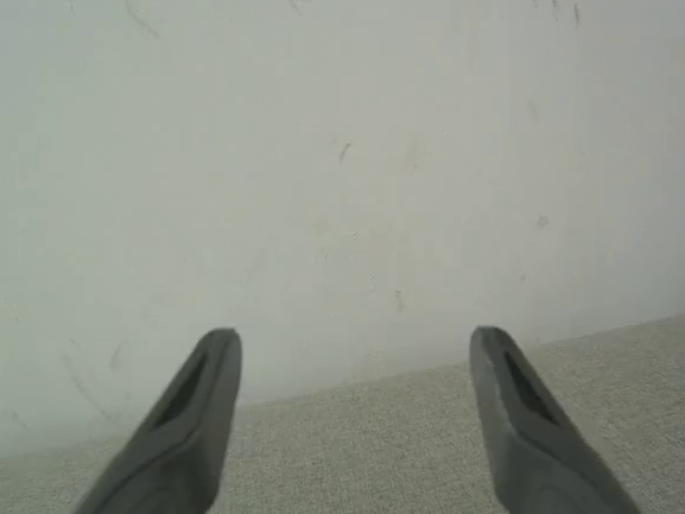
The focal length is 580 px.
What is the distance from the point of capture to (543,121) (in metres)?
0.44

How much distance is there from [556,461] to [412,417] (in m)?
0.24

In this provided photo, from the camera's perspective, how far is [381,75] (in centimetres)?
41.0

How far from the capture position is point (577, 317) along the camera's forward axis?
50.7cm

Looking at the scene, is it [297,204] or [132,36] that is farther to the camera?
[297,204]

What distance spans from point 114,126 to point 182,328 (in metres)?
0.16

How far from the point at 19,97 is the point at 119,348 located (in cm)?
19.4

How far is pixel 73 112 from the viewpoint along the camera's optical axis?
395 millimetres

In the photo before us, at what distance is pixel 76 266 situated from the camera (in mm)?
434

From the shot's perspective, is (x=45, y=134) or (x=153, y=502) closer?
(x=153, y=502)

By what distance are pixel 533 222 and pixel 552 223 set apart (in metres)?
0.02

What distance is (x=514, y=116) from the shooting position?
433 millimetres

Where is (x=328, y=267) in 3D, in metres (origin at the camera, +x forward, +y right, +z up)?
(0.459, -0.011, -0.009)

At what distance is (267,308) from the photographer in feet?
1.53

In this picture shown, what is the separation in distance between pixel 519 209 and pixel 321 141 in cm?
16.9

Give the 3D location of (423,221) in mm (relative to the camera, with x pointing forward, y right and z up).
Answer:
(456, 64, 27)

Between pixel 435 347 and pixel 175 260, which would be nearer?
pixel 175 260

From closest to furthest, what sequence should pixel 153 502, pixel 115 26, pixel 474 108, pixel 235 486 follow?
pixel 153 502 → pixel 235 486 → pixel 115 26 → pixel 474 108

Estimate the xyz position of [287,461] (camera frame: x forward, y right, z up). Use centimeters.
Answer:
(29.1, -2.7, -10.2)

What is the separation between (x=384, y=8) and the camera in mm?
394

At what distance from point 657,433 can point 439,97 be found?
0.27m

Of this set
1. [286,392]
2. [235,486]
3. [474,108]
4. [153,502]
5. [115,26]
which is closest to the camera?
[153,502]

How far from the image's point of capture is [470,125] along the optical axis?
1.416 ft
